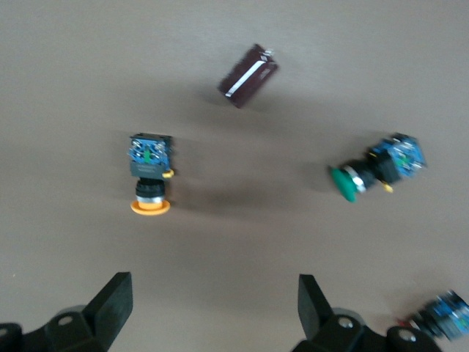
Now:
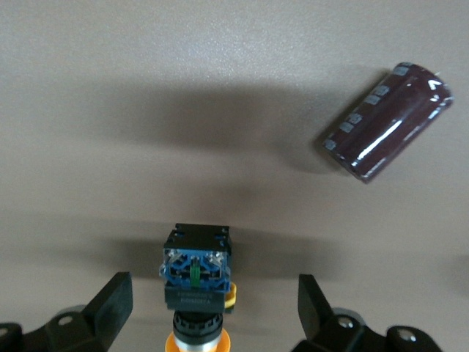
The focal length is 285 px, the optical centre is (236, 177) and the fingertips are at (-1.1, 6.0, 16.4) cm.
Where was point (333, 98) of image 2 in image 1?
[227, 62]
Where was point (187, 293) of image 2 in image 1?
[142, 165]
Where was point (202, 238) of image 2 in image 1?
[152, 137]
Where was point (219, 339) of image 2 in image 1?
[161, 198]
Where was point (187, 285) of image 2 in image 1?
[142, 161]
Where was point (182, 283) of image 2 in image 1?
[139, 160]
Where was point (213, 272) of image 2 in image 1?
[156, 154]
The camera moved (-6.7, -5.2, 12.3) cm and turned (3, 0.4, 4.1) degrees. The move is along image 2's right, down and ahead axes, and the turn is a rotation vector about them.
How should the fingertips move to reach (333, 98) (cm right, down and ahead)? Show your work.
Match in image 1: (227, 62)
Lens distortion: small
Corrected for the turn = (227, 62) rotated by (-3, -0.4, -4.1) degrees = (218, 80)
Parallax in x = 218 - 333 = -115 px
Pixels from centre = 218 - 236 = -18 px
Depth = (focal length · move right - pixels from centre · move ahead) / parallax = (285 · (-6.7) - (-18) · 12.3) / (-115) = (-1909.5 - (-221.4)) / (-115) = -1688.1 / (-115) = 14.7 cm
Right of the camera = (x - centre x) · depth / focal length = (333 - 236) · 14.7 / 285 = 5.0 cm
Down from the camera = (y - centre y) · depth / focal length = (98 - 177) · 14.7 / 285 = -4.1 cm
From the fingertips = (right, down, depth) - fingertips = (5.0, -4.1, 14.7) - (-1.1, 6.0, 16.4) = (6.1, -10.1, -1.7) cm
Between the fingers? no
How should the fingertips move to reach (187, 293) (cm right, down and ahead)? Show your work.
Match in image 1: (142, 165)
Lens distortion: small
Corrected for the turn = (142, 165) rotated by (-3, -0.4, -4.1) degrees = (140, 187)
Parallax in y = 187 - 293 = -106 px
Pixels from centre = 187 - 177 = 10 px
Depth = (focal length · move down - pixels from centre · move ahead) / parallax = (285 · (-5.2) - 10 · 12.3) / (-106) = (-1482 - 123) / (-106) = -1605 / (-106) = 15.1 cm
Right of the camera = (x - centre x) · depth / focal length = (187 - 236) · 15.1 / 285 = -2.6 cm
Down from the camera = (y - centre y) · depth / focal length = (293 - 177) · 15.1 / 285 = 6.1 cm
From the fingertips = (right, down, depth) - fingertips = (-2.6, 6.1, 15.1) - (-1.1, 6.0, 16.4) = (-1.5, 0.1, -1.3) cm
Between the fingers? yes
